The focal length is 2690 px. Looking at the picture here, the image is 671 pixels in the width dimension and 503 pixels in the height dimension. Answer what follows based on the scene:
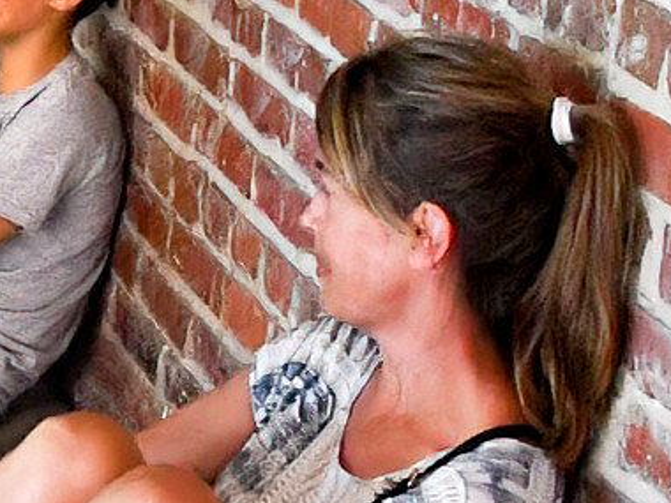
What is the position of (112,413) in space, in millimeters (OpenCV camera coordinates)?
(-294, 216, 3568)

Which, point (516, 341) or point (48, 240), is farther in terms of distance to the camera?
point (48, 240)

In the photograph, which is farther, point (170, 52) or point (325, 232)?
point (170, 52)

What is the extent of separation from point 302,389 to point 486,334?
293 mm

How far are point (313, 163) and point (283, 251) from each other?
225 mm

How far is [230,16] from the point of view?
310 centimetres

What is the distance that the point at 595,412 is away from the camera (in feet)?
7.38

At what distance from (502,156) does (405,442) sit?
0.89 ft

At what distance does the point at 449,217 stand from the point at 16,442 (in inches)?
58.9

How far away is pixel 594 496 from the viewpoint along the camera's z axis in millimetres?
2264

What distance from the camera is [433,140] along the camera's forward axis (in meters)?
2.20

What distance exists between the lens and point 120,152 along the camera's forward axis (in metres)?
3.48

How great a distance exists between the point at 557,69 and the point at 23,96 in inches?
48.5

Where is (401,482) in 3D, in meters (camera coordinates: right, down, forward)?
(0.05, 0.19, 2.24)

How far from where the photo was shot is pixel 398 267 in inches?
88.2

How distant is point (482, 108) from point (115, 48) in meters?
1.45

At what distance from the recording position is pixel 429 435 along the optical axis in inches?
89.9

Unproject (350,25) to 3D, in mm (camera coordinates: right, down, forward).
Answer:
(14, -228, 2742)

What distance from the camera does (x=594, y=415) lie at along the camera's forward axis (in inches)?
88.6

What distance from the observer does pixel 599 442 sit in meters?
2.26

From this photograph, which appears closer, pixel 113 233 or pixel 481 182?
pixel 481 182
